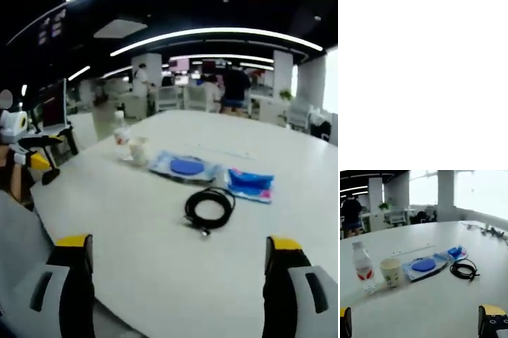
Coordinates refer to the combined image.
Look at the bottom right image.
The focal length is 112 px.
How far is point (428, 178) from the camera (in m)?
3.00
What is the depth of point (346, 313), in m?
0.08
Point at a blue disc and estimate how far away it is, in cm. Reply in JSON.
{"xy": [424, 266], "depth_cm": 46.1}
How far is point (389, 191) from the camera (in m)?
5.30
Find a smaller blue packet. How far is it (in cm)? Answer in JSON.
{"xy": [457, 253], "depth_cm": 54.5}
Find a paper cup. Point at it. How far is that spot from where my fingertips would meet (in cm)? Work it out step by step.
Where the fingertips would meet: at (409, 303), depth: about 12.4 cm
Paper cup: at (390, 270), depth: about 33.0 cm
Ahead = object depth - fingertip depth = 33.0 - 12.4 = 20.6 cm
Right of the fingertips: about -6.0 cm
Down from the fingertips: about -2.0 cm
Distance = sqrt(ahead^2 + right^2 + down^2) = sqrt(20.6^2 + (-6.0)^2 + (-2.0)^2) = 21.5 cm
